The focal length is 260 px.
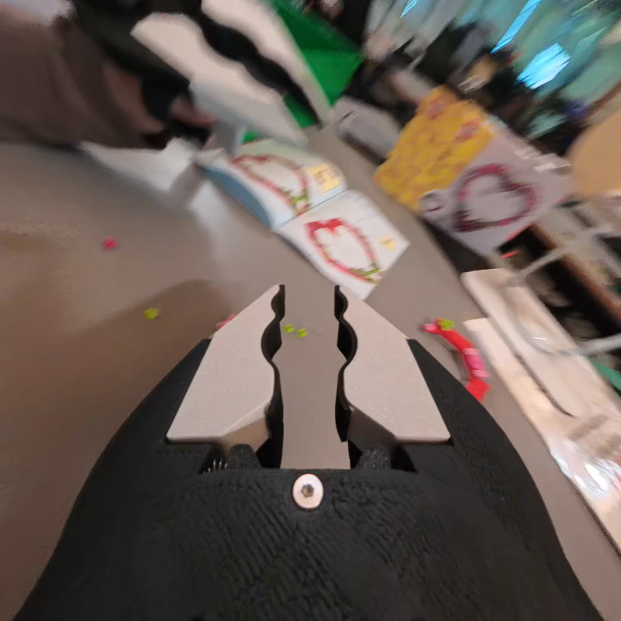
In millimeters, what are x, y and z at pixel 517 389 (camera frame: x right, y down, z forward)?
(245, 93, 308)

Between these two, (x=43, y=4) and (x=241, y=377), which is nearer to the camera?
(x=241, y=377)

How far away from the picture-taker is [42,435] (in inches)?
5.14

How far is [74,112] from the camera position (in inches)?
7.78

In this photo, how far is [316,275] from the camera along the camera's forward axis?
273 mm

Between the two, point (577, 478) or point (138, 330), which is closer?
point (138, 330)

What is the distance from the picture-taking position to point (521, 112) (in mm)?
3099

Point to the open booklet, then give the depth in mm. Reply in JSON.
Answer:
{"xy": [336, 232], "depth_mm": 315}

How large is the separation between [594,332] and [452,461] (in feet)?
5.859

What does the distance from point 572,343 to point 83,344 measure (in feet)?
2.058

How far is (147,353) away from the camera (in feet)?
0.557

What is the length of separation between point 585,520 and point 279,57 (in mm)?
446

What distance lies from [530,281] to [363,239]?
2.782 metres

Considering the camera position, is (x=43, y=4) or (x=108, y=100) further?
(x=43, y=4)

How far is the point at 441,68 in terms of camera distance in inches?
123.43

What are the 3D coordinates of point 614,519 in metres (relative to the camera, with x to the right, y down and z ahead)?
(0.297, 0.204, 0.255)

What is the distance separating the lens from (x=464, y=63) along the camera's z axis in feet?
9.116

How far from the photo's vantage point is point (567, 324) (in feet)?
6.118
